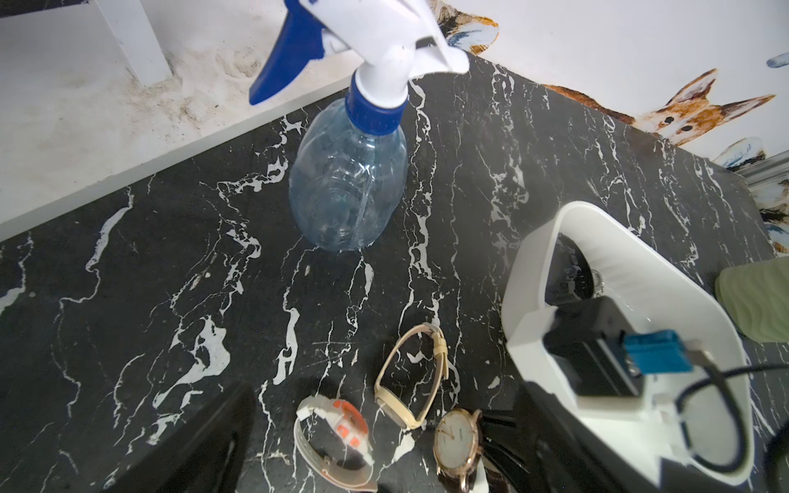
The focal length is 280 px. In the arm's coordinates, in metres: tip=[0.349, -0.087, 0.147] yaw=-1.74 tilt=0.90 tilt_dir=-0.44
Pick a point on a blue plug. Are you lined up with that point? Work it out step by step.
Blue plug: at (657, 353)
Going straight down, the gripper lands at: (332, 375)
Gap right in the picture ≈ 0.100 m
Gap up in the picture ≈ 0.013 m
Picture right, in the arm's axes = (cos(yaw), sin(yaw)) = (cos(-1.74), sin(-1.74)) = (-0.168, -0.986)
Picture up, in the arm's axes = (-sin(yaw), cos(yaw)) = (0.986, -0.168)
Move = gap right × picture right + gap up × picture up = 0.100 × (-0.168, -0.986) + 0.013 × (0.986, -0.168) = (-0.004, -0.101) m
Goal = tip + move = (0.349, -0.087) + (-0.004, -0.101) = (0.345, -0.188) m
Distance to move = √((-0.004)² + (-0.101)²) = 0.101 m
Lined up (within 0.02 m)? 0.101 ≥ 0.02, so no
